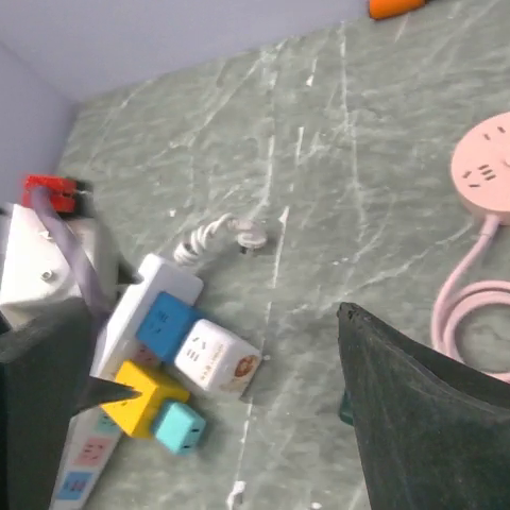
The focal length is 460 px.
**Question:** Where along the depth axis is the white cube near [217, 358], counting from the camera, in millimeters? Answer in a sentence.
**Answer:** Relative to the camera, the white cube near [217, 358] sits at a depth of 439 mm.

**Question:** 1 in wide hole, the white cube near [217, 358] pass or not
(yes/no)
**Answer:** no

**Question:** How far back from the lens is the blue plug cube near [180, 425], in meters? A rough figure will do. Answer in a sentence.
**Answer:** In camera coordinates, the blue plug cube near [180, 425] has a depth of 0.46 m.

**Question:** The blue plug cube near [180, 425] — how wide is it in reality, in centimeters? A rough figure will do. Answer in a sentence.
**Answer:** The blue plug cube near [180, 425] measures 5 cm across.

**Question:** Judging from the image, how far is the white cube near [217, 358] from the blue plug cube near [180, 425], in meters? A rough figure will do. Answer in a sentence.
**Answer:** The estimated distance from the blue plug cube near [180, 425] to the white cube near [217, 358] is 0.08 m.

